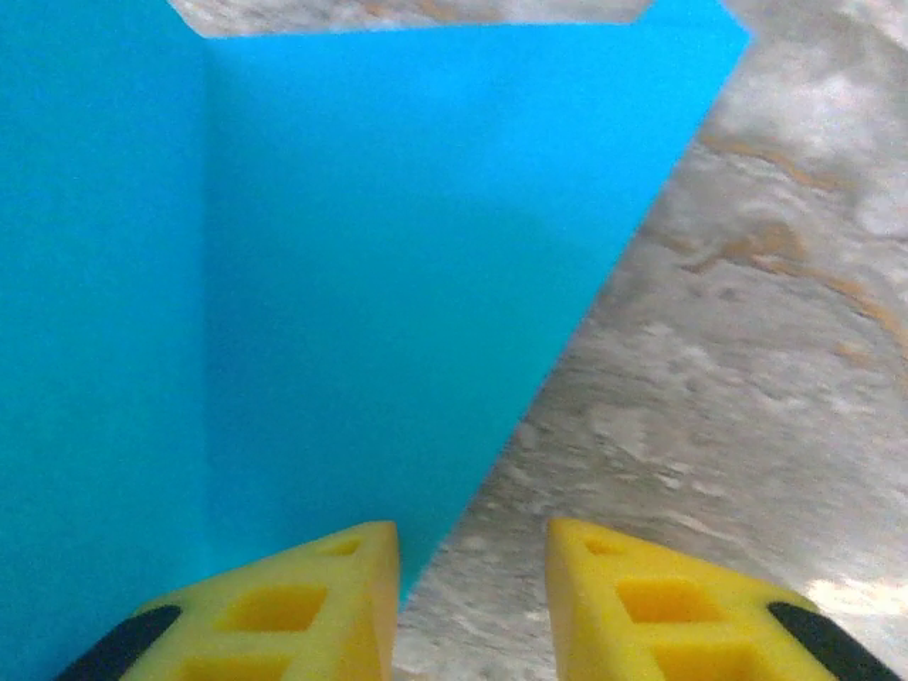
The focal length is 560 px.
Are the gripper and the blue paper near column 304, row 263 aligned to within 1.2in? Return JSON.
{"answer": false}
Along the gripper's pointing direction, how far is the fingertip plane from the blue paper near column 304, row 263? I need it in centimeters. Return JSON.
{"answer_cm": 1.9}
